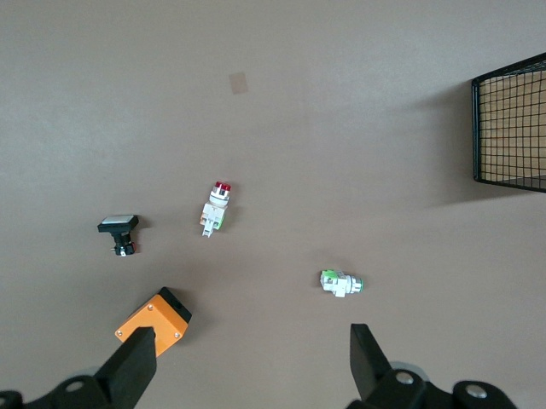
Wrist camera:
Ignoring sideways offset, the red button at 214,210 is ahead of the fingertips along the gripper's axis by thirteen inches.
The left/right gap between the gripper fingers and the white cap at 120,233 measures nine inches to the left.
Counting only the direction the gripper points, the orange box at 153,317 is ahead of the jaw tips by twelve inches.
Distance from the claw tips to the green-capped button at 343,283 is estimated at fourteen inches.
